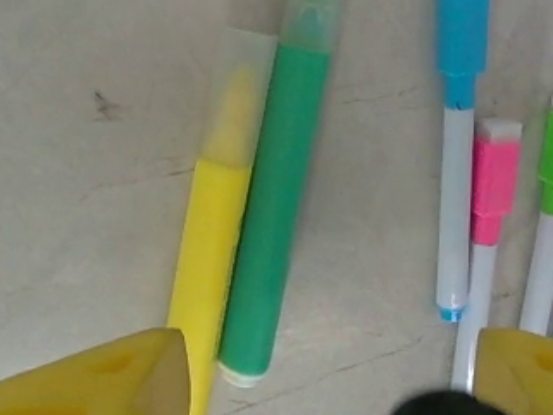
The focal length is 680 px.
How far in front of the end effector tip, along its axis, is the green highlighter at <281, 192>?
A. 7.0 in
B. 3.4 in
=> B
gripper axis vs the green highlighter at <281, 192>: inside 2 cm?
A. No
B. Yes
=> A
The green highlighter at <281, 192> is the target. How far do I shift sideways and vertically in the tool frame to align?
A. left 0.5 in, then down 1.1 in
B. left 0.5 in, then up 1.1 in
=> A
